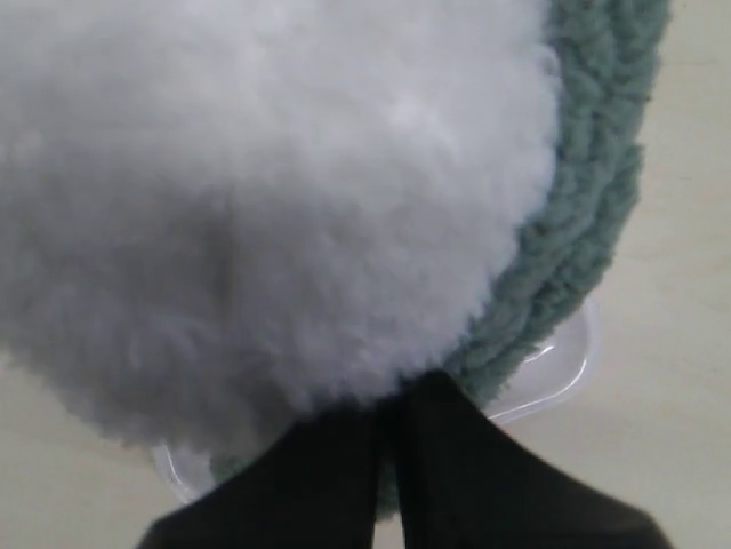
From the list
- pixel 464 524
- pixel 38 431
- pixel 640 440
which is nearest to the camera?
pixel 464 524

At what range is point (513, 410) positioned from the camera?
26.1cm

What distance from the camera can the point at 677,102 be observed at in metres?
0.272

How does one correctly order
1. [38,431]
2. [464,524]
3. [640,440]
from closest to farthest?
[464,524], [38,431], [640,440]

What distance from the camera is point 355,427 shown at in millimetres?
81

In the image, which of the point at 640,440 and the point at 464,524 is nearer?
the point at 464,524

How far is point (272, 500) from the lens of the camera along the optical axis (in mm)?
61

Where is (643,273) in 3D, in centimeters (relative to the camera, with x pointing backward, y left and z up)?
(-27.0, -13.3, -1.0)

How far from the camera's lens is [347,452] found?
7.4 centimetres

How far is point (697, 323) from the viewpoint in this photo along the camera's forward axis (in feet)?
0.899

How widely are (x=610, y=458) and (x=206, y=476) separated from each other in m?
0.186

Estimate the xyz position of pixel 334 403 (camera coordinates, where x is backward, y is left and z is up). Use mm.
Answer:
(-89, 5, -24)

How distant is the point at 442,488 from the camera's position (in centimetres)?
6.3

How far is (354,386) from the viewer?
0.093 metres

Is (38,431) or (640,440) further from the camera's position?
(640,440)

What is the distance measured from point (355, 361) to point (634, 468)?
23.4 centimetres

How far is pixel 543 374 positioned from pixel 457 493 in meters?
0.216

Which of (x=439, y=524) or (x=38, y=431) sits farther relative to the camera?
(x=38, y=431)

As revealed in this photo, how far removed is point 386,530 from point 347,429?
19.8cm

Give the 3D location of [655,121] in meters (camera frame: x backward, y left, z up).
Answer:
(-0.270, -0.138, 0.062)

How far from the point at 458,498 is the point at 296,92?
0.062 metres

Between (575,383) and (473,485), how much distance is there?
0.729 ft

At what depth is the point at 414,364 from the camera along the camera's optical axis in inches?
3.89
